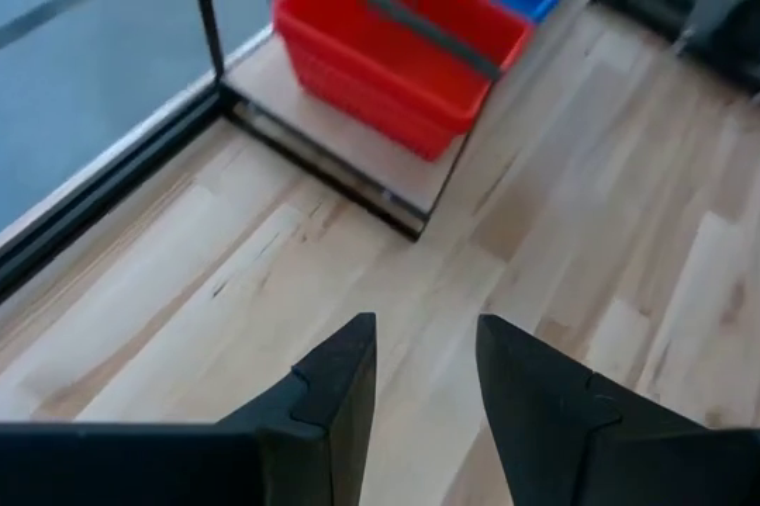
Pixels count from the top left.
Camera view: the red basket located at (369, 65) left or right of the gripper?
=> Left.
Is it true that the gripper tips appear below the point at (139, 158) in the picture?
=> Yes.
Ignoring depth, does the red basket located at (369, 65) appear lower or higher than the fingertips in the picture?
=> Higher.
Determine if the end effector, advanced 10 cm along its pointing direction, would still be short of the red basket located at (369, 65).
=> Yes.
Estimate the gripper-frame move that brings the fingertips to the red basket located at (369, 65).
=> Left 2.6 cm / up 7.2 cm / forward 21.9 cm.
